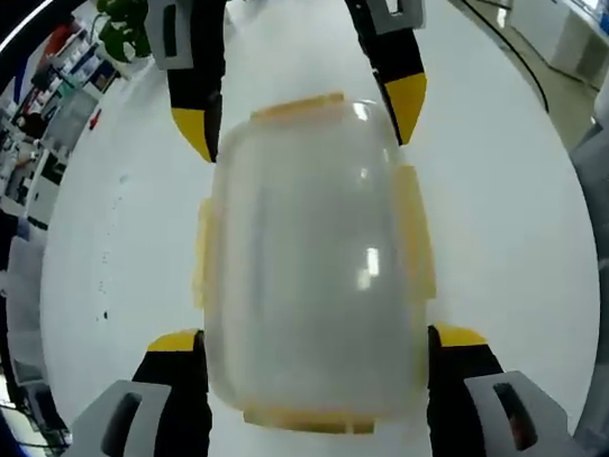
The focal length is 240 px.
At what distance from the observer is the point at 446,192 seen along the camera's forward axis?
162 mm

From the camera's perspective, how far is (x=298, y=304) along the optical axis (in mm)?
146

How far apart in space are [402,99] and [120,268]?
33.6cm

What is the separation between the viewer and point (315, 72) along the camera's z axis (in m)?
0.24

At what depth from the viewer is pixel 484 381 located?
0.157ft

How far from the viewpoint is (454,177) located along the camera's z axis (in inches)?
6.43

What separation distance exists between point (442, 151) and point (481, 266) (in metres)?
0.10

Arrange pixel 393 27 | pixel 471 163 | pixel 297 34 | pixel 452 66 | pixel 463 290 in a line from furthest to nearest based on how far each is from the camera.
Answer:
pixel 297 34 → pixel 452 66 → pixel 471 163 → pixel 463 290 → pixel 393 27

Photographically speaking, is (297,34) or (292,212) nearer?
(292,212)

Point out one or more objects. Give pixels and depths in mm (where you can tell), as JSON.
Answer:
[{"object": "green plant", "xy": [125, 18]}, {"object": "white table", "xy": [512, 209], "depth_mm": 141}, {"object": "clear plastic food container", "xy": [310, 254]}]

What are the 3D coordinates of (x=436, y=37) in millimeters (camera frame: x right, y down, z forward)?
(183, -270, 216)

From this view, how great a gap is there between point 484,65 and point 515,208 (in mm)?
205

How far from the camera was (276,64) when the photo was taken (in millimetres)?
265

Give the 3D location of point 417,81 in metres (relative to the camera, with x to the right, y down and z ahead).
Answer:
(0.052, -0.068, 0.087)

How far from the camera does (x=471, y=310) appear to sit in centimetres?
13.3

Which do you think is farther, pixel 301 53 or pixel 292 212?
pixel 301 53

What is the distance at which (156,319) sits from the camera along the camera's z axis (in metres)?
0.20

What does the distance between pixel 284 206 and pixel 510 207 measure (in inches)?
7.39
